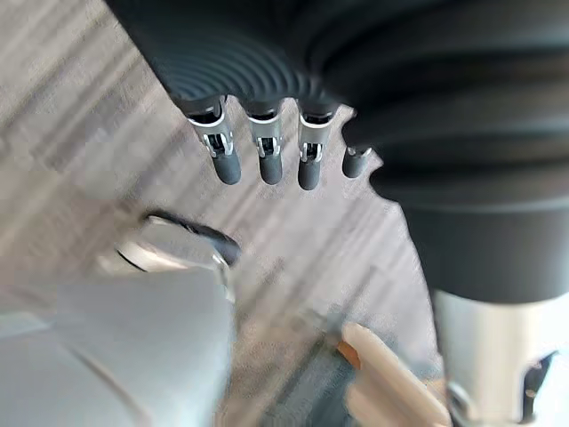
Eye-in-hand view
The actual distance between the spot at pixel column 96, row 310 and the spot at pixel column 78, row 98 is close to 52.8 centimetres.
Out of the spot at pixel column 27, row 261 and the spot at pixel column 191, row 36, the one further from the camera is the spot at pixel column 27, row 261.
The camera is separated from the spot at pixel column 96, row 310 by 17.6 centimetres.
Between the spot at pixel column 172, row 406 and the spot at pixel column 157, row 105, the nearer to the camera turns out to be the spot at pixel column 172, row 406.
